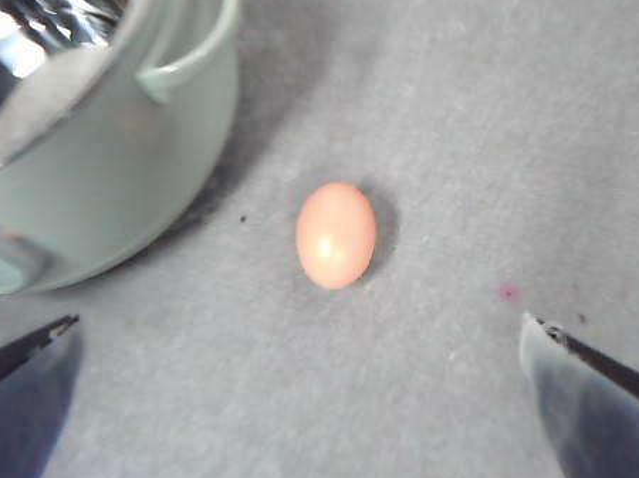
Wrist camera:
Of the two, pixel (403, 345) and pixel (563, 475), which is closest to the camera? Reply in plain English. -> The nearer one is pixel (563, 475).
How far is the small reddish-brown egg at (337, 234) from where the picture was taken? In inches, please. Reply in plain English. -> It's 13.0 in away.
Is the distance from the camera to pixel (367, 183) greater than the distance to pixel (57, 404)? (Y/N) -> Y
